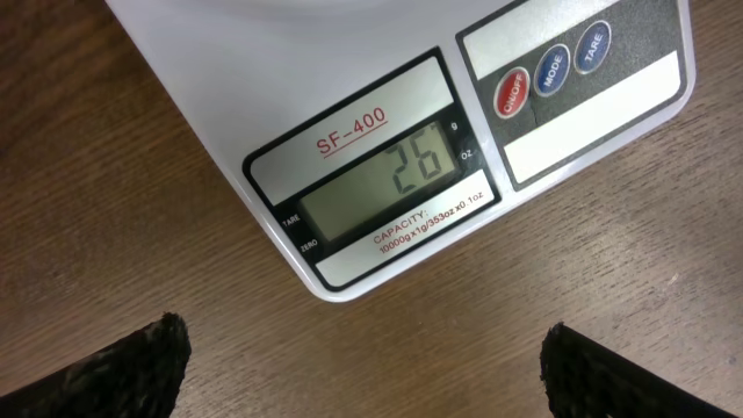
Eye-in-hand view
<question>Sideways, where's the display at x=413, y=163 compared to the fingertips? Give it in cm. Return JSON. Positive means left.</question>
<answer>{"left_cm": -1.4}</answer>
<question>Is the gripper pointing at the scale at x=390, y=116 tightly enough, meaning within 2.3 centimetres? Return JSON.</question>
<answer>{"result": false}</answer>
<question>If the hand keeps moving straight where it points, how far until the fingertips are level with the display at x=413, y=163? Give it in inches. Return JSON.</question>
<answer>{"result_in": 1.7}</answer>
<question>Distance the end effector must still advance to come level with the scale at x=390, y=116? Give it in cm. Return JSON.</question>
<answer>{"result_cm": 4.4}</answer>
